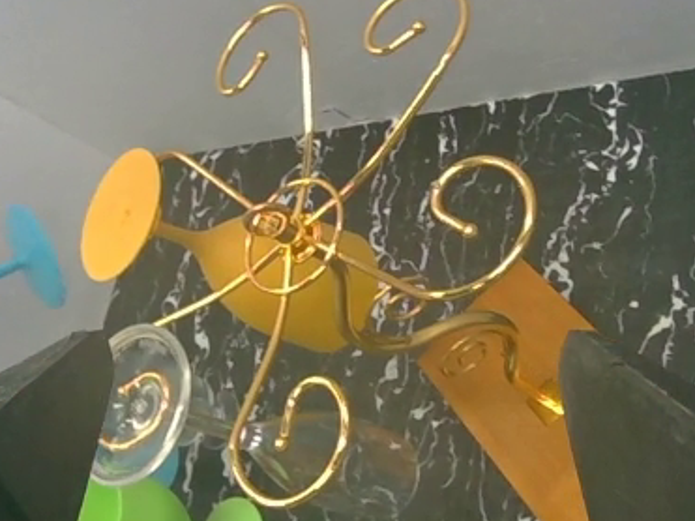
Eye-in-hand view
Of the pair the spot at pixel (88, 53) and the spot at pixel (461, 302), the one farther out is the spot at pixel (88, 53).
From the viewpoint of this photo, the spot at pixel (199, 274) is 897 mm away.
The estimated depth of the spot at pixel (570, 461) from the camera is 562 mm.
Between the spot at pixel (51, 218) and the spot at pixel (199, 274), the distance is 231 mm.
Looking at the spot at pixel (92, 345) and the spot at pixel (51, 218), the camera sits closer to the spot at pixel (92, 345).
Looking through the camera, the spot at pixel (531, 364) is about 604 mm away.
